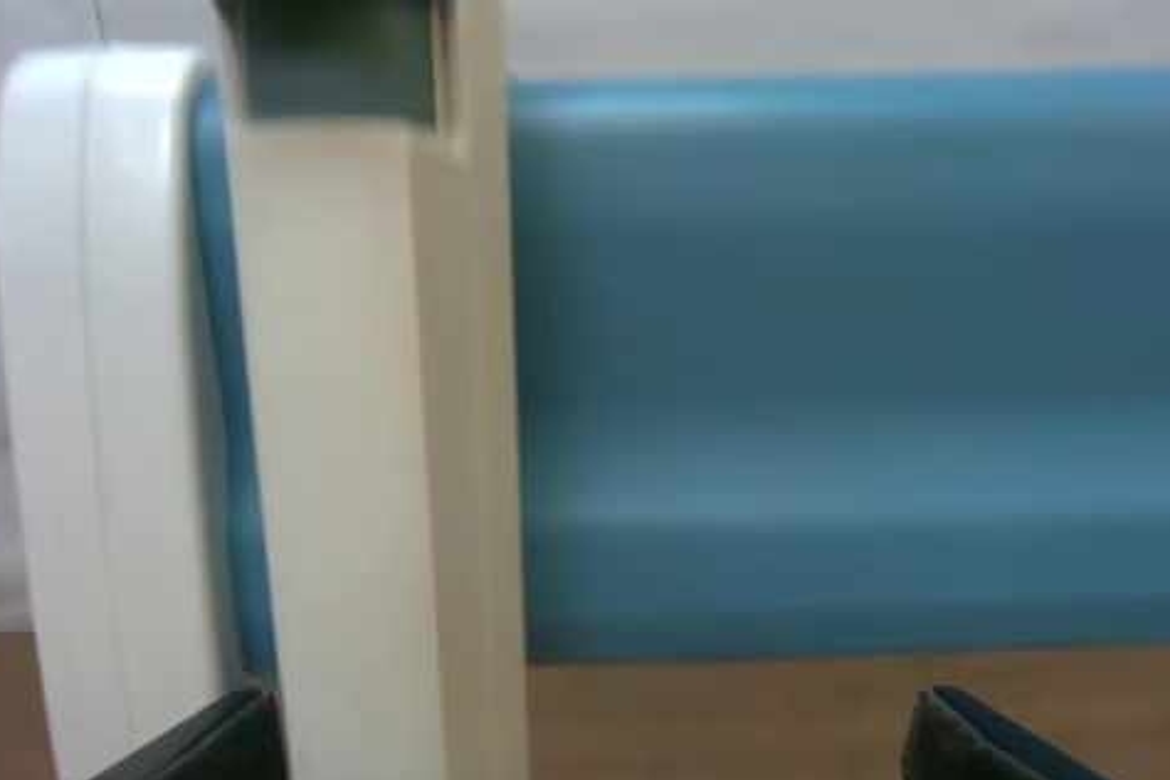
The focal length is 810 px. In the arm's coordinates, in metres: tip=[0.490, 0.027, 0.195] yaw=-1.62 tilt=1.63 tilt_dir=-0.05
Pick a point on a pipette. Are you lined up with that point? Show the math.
Pipette: at (388, 470)
Going straight down, the gripper lands at: (595, 697)
Error right in the picture ≈ -0.019 m
Error up in the picture ≈ -0.010 m (measured in the arm's xy plane; from this camera angle, the point appears above the landing spot)
Picture right, in the arm's axes = (cos(yaw), sin(yaw)) = (cos(-1.62), sin(-1.62)) = (-0.049, -0.999)
Picture up, in the arm's axes = (-sin(yaw), cos(yaw)) = (0.999, -0.049)
Move = error right × picture right + error up × picture up = -0.019 × (-0.049, -0.999) + (-0.010) × (0.999, -0.049) = (-0.009, 0.019) m
New position = tip + move = (0.490, 0.027) + (-0.009, 0.019) = (0.481, 0.046) m
Length of the move = √((-0.009)² + 0.019²) = 0.021 m
Lined up (within 0.02 m)? 0.021 ≥ 0.02, so no
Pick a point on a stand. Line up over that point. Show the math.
Stand: at (107, 371)
Going straight down, the gripper lands at: (595, 697)
Error right in the picture ≈ -0.052 m
Error up in the picture ≈ 0.005 m
Picture right, in the arm's axes = (cos(yaw), sin(yaw)) = (cos(-1.62), sin(-1.62)) = (-0.049, -0.999)
Picture up, in the arm's axes = (-sin(yaw), cos(yaw)) = (0.999, -0.049)
Move = error right × picture right + error up × picture up = -0.052 × (-0.049, -0.999) + 0.005 × (0.999, -0.049) = (0.008, 0.052) m
New position = tip + move = (0.490, 0.027) + (0.008, 0.052) = (0.498, 0.079) m
Length of the move = √(0.008² + 0.052²) = 0.053 m
Lined up to begin with (within 0.02 m)? 0.053 ≥ 0.02, so no
